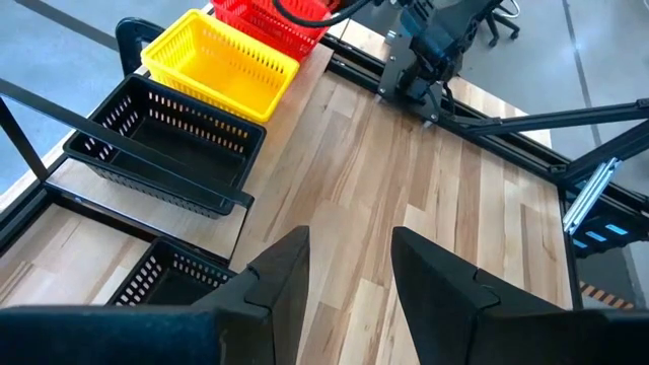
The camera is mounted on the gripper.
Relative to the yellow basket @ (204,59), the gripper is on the right.
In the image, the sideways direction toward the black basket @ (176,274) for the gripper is left.
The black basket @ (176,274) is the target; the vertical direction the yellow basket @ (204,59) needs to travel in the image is down.
